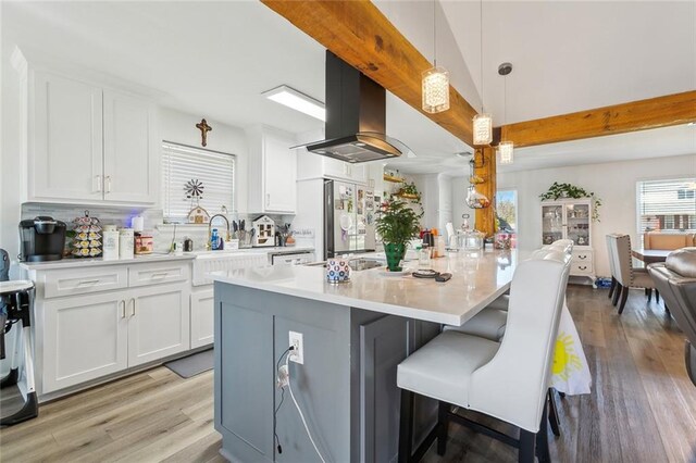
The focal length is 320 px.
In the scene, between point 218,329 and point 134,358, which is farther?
point 134,358

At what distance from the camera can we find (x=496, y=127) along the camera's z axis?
4562mm

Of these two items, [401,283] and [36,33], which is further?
[36,33]

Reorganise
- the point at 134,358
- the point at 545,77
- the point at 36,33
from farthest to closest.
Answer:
1. the point at 545,77
2. the point at 134,358
3. the point at 36,33

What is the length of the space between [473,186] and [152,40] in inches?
149

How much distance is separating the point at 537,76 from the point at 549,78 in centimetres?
13

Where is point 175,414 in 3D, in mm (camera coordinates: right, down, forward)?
(-1100, 1169, 2014)

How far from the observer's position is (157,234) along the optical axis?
127 inches

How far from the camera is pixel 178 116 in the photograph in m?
3.39

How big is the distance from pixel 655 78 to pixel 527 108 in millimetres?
1189

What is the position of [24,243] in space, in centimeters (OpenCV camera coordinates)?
(-234, 9, 229)

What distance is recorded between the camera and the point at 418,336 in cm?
158

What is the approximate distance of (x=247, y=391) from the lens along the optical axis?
5.08 feet

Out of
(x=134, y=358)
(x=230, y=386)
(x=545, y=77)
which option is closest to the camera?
(x=230, y=386)

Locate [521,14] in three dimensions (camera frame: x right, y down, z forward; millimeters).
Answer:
(1690, -2114, 3076)

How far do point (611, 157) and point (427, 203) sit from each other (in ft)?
11.0

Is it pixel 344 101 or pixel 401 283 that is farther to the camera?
pixel 344 101

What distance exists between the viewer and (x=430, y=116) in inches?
129

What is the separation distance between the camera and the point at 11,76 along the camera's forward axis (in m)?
2.48

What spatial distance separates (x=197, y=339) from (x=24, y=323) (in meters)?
1.20

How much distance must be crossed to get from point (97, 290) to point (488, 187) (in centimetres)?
464

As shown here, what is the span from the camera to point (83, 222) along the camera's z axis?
8.45 feet

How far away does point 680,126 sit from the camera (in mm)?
4148
